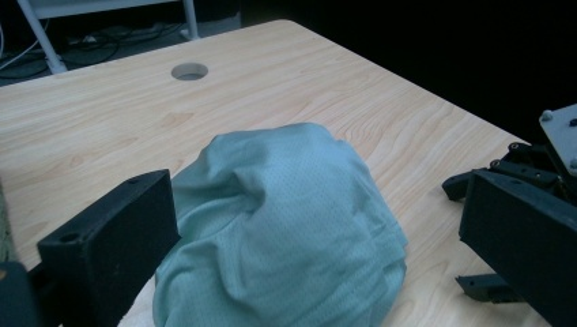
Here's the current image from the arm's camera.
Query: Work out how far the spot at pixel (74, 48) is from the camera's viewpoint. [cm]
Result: 171.5 cm
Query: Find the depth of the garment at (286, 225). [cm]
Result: 16.6 cm
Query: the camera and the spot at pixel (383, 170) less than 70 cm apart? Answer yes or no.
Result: yes
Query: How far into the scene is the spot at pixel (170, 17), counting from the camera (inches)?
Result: 80.7 in
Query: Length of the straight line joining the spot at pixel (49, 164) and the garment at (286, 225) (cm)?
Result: 25.0 cm
